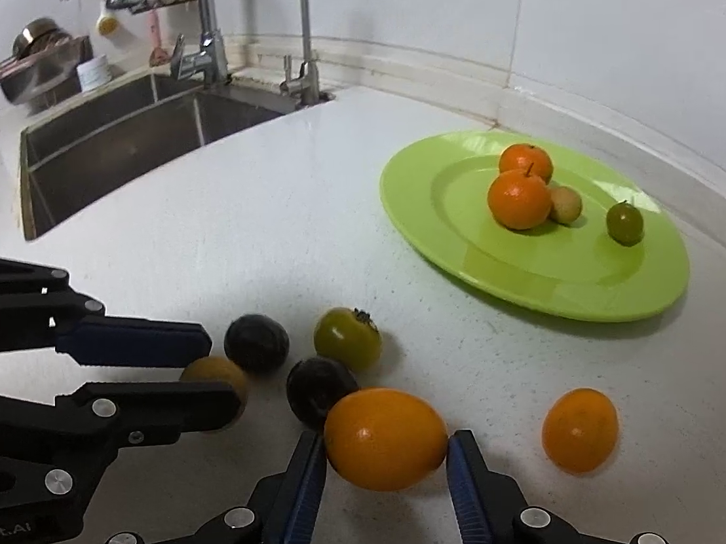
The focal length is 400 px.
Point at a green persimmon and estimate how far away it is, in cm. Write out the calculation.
Pixel: (348, 340)
Endpoints: (318, 321), (381, 353)
Size in pixels = √((381 - 318)² + (353 - 321)²) = 71 px
Physical size ≈ 3.0 cm
Depth = focal length × physical size / size in pixels = 400 × 3.0 / 71 = 16.9 cm
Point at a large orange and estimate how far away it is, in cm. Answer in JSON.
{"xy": [385, 440], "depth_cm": 11.0}
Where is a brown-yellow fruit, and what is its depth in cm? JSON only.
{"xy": [213, 371], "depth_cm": 13.4}
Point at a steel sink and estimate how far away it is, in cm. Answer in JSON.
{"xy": [118, 139], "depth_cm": 51.1}
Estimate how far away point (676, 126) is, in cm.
25.8
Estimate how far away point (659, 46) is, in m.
0.221
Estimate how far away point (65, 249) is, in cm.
23.8
